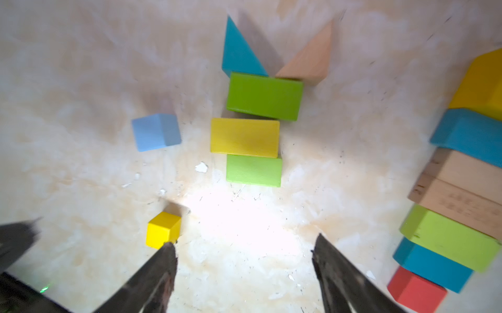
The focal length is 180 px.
the light green block at (269, 97) along-axis offset from the fingertips ... 8.6 centimeters
the red cube at (414, 291) from gripper fingertips ... 17.6 centimeters
L/R of the light green block at (269, 97) w.r.t. gripper ... right
fingertip-to-blue block at (433, 266) lateral offset ... 16.3 centimeters to the right
